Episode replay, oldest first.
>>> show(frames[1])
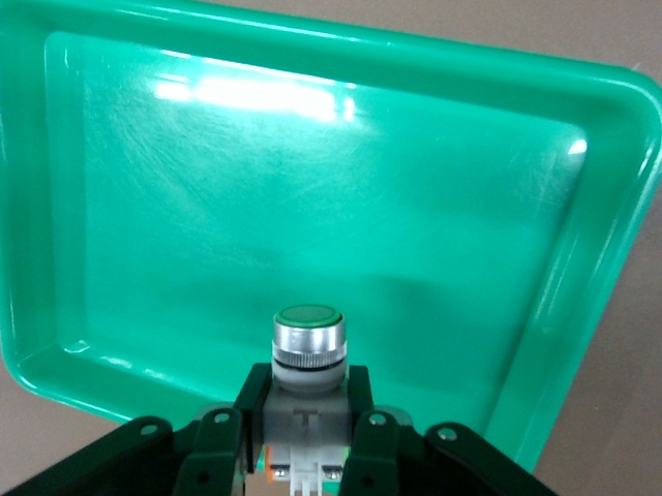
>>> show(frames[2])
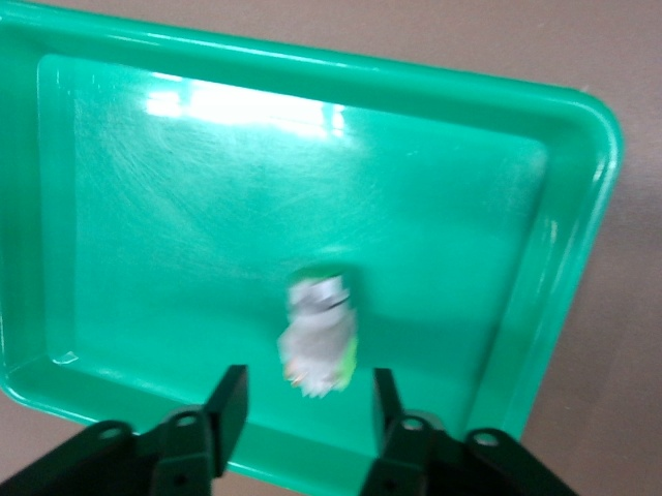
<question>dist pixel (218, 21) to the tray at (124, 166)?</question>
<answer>A string stretched from pixel (218, 21) to the tray at (124, 166) would measure 10.2 cm.</answer>
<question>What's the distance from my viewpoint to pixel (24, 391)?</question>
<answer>Pixel (24, 391) appears at a camera distance of 27.5 cm.</answer>
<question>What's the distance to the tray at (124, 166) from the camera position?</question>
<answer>The tray at (124, 166) is at a depth of 24.3 cm.</answer>
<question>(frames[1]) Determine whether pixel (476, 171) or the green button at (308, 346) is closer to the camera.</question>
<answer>When pixel (476, 171) and the green button at (308, 346) are compared by distance to the camera, the closer is the green button at (308, 346).</answer>
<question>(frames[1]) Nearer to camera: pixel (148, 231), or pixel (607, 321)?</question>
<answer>Depth-wise, of pixel (148, 231) and pixel (607, 321), the nearer is pixel (607, 321).</answer>
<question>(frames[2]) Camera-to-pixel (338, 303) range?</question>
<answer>Measured from the camera, pixel (338, 303) is 23.2 cm away.</answer>
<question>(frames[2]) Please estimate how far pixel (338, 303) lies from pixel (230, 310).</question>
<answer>The actual distance between pixel (338, 303) and pixel (230, 310) is close to 7.3 cm.</answer>
